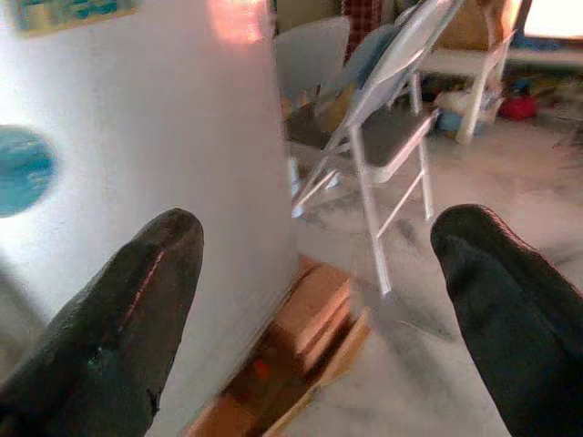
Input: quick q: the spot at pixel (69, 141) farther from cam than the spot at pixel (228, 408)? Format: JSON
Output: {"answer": false}
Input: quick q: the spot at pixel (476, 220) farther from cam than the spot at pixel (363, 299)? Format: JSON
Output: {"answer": false}
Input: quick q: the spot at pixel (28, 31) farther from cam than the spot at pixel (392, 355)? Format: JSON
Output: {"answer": false}
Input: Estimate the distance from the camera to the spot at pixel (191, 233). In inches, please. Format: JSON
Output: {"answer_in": 3.7}
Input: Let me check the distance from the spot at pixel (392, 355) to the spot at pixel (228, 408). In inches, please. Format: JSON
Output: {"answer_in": 15.8}
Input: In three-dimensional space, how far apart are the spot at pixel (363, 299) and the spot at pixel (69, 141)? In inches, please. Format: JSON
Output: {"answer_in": 33.4}
